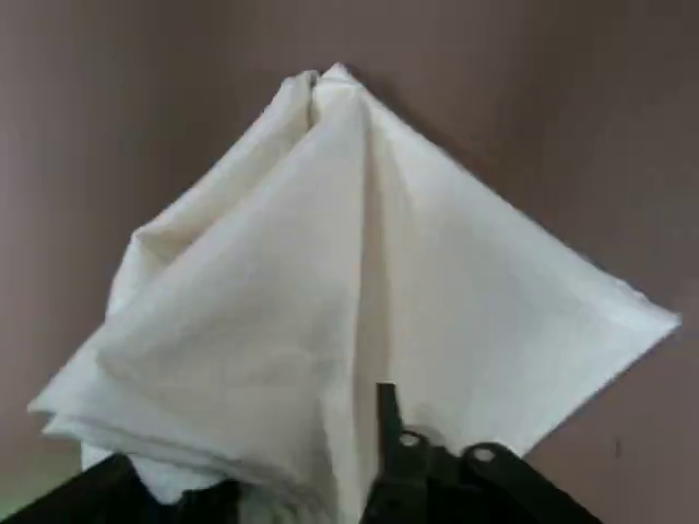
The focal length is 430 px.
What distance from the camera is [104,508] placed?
89 millimetres

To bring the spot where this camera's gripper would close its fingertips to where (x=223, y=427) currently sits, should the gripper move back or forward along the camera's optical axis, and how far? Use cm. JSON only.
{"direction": "back", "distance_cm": 4.2}

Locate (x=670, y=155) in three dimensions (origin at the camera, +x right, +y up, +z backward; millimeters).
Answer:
(126, 44, -166)

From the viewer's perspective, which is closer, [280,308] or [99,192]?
[280,308]

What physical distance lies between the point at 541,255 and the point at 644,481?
13.5cm

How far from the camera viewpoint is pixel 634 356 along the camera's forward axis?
0.185 meters

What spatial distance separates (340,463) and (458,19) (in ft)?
0.564

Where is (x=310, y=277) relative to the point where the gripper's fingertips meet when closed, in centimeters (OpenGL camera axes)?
(-0.8, 4.7, -0.9)

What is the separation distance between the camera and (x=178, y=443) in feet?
0.326

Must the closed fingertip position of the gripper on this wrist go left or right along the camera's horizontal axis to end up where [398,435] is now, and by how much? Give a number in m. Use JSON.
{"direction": "right", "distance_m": 0.021}

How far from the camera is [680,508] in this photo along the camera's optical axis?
21.1cm

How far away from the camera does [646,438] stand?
0.667 feet

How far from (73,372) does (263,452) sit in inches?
1.99

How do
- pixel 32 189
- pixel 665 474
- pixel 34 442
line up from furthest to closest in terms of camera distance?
pixel 34 442, pixel 32 189, pixel 665 474

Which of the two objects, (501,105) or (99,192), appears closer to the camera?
(501,105)

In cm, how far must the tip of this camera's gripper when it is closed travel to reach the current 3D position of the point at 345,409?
0.6

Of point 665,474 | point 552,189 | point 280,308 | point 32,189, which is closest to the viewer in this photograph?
point 280,308

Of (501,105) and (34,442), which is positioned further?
(34,442)

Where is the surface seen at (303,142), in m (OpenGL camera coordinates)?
(-0.020, 0.052, -0.175)

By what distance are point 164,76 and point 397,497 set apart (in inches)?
7.95

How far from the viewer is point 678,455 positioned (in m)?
0.203

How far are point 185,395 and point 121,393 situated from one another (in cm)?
1.6

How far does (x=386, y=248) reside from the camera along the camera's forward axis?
18.5 centimetres

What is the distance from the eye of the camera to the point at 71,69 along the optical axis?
0.675 feet

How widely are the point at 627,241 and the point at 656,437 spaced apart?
0.100 meters

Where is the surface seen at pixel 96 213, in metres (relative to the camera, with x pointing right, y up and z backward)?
(-0.138, 0.030, -0.228)

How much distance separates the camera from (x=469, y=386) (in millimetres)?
189
